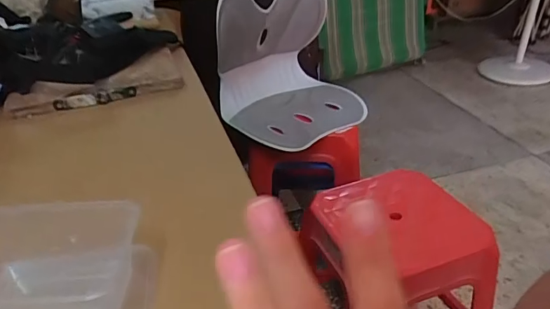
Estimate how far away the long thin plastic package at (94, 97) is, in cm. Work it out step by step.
Edges: (3, 106), (180, 78)
Real size ≈ 30.6 cm
Apparent size = √((180 - 3)² + (106 - 78)²) = 179 px
Focal length ≈ 430 px
Distance = focal length × real size / apparent size = 430 × 30.6 / 179 = 73.5 cm
